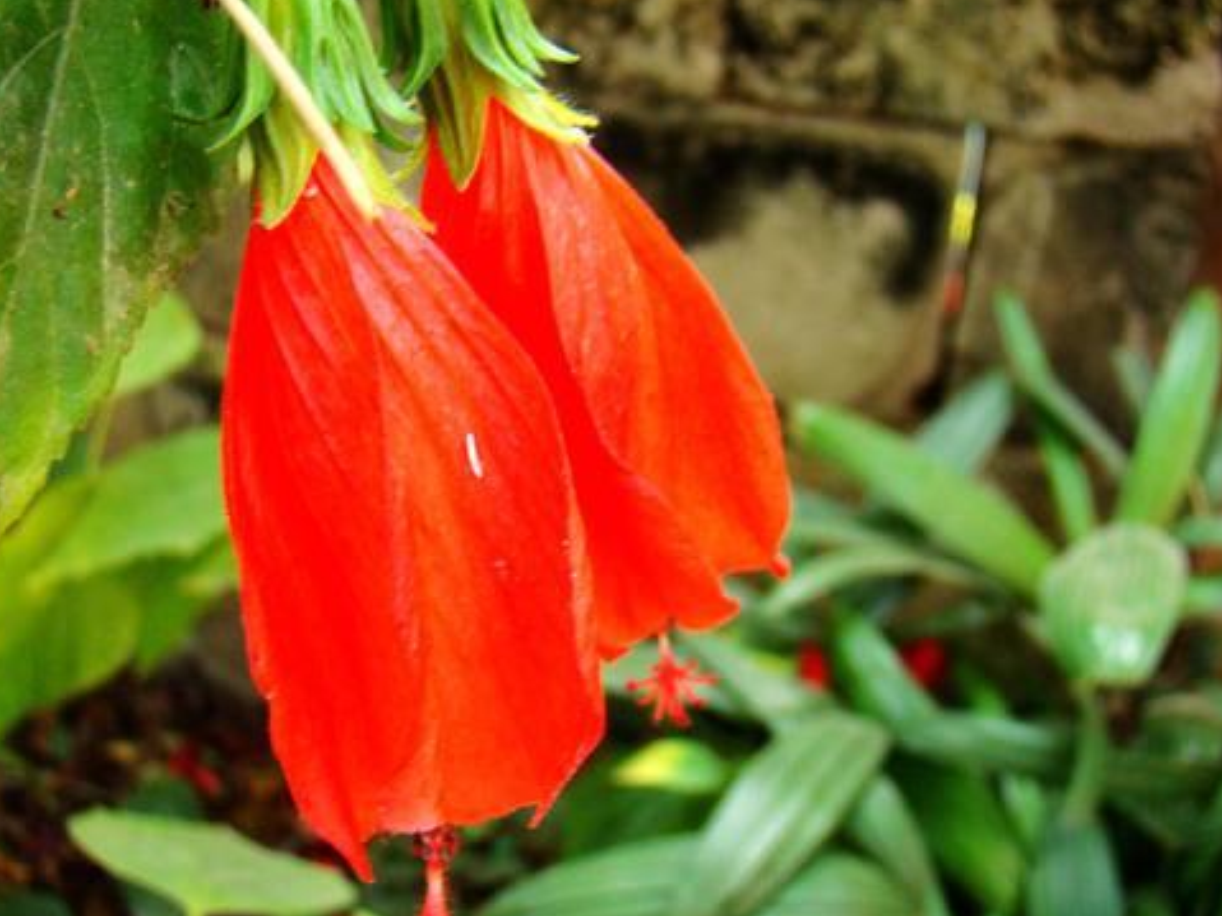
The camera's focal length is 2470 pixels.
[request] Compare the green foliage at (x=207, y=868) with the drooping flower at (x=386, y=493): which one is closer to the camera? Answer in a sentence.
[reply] Between the green foliage at (x=207, y=868) and the drooping flower at (x=386, y=493), the one closer to the camera is the drooping flower.
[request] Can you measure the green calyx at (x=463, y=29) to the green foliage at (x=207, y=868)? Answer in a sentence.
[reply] The green foliage at (x=207, y=868) lies at a distance from the green calyx at (x=463, y=29) of about 0.188 m.
